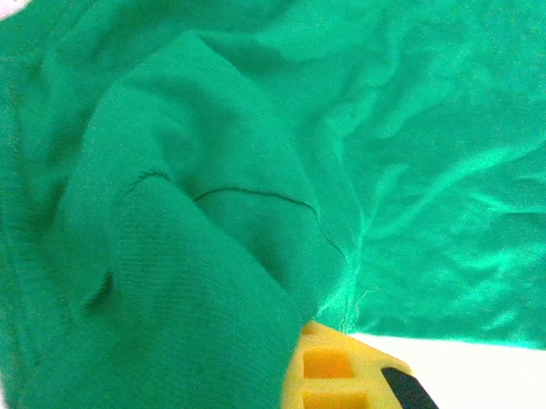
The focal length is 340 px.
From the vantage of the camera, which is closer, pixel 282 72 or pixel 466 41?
pixel 282 72

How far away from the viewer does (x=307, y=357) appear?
7.0 centimetres

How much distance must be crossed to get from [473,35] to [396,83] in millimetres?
106

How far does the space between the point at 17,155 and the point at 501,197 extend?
0.35 metres

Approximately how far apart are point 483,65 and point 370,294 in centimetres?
22.0

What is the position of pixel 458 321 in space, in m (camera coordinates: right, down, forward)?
(0.155, 0.094, 0.269)

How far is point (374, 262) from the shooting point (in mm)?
229

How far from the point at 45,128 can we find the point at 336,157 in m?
0.15

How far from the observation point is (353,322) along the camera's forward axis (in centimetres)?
22.2

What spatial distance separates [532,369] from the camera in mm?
321

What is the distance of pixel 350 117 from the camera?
216 mm

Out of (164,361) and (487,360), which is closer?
(164,361)

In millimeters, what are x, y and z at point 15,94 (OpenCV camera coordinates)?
(-116, -51, 152)

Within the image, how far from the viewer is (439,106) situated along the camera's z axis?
10.04 inches

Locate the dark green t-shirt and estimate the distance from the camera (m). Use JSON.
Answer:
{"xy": [409, 170], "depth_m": 0.240}

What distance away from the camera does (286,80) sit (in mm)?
200

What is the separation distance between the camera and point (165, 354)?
0.07 m

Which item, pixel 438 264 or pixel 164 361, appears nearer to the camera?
pixel 164 361
